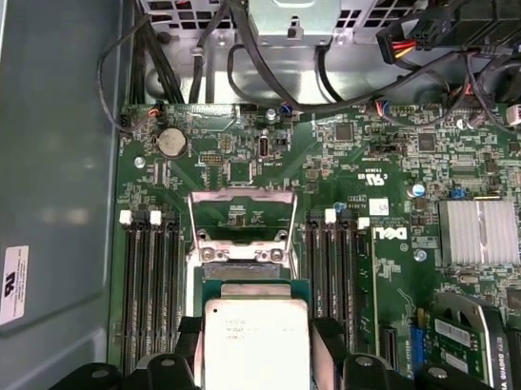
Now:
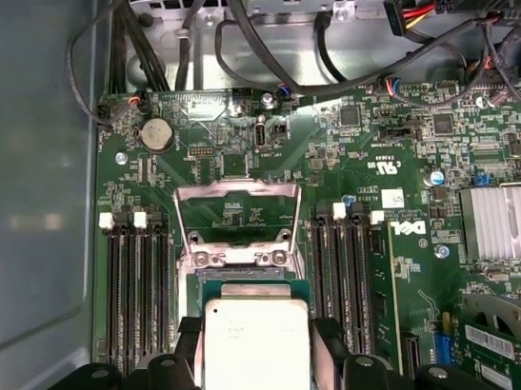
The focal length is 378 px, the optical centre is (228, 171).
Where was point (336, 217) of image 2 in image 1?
[328, 221]
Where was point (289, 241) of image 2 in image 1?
[285, 241]
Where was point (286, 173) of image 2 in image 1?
[285, 181]
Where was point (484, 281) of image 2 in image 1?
[456, 282]
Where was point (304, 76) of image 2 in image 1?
[304, 94]
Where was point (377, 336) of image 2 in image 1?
[360, 327]
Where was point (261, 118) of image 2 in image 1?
[265, 131]
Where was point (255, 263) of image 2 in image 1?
[255, 259]
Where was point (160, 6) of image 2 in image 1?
[178, 26]
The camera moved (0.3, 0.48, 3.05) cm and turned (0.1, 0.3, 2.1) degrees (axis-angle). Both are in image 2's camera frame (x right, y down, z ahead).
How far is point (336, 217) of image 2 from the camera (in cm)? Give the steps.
In image 1: (328, 221)
Lens distortion: small
Without the rotation = (328, 221) rotated by (-0.1, -0.3, -2.1) degrees = (328, 218)
Disparity in x = 328 - 336 = -8 px, too small to triangulate
Estimated depth ≈ 21.4 cm
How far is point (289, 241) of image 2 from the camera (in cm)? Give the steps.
In image 1: (285, 241)
Lens distortion: small
Without the rotation = (285, 241) rotated by (-0.1, -0.3, -2.1) degrees = (286, 240)
Disparity in x = 286 - 289 = -3 px, too small to triangulate
Estimated depth ≈ 22.5 cm
